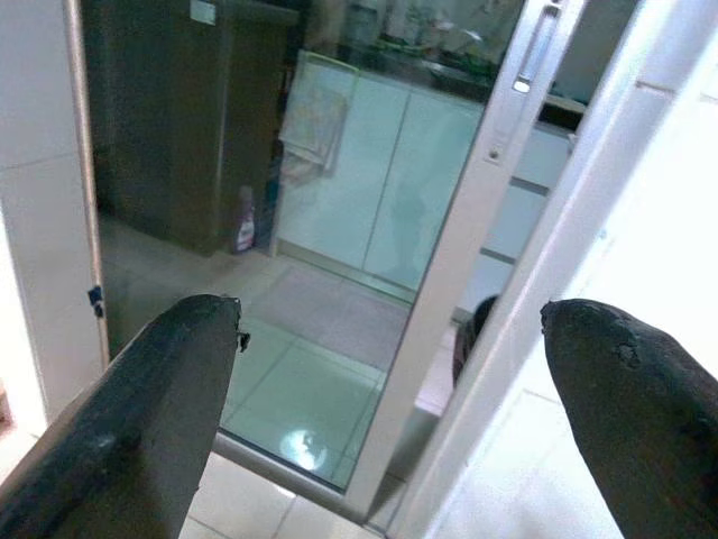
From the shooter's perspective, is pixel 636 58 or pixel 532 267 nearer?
pixel 636 58

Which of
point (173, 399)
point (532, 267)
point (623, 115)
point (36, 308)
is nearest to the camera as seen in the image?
point (173, 399)

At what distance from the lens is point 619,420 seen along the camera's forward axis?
0.075m

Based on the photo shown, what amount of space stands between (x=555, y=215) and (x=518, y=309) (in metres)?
0.124

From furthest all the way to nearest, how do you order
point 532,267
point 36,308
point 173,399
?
1. point 36,308
2. point 532,267
3. point 173,399

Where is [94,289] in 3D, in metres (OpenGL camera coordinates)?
(-0.478, -0.041, -0.807)

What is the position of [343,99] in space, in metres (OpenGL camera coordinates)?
(-0.022, 0.235, -0.632)

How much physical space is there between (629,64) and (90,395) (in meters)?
0.537

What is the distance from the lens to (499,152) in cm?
51.5

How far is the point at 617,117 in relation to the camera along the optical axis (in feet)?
1.462

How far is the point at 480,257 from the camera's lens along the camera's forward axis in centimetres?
58.4

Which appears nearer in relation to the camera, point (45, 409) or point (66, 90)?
point (66, 90)

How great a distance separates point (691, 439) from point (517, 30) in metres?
0.490

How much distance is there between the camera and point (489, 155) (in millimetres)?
521

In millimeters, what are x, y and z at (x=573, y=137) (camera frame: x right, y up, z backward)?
(241, 145, -504)

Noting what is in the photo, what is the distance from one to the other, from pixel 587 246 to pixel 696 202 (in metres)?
0.092

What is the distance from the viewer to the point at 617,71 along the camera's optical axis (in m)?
0.456

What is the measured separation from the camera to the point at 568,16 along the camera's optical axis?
0.434 metres

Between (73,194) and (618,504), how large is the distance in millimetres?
806

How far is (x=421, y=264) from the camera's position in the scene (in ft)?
2.149

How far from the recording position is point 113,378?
0.210 feet

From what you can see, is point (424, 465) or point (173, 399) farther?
point (424, 465)

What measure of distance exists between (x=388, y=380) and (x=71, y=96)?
0.631 metres
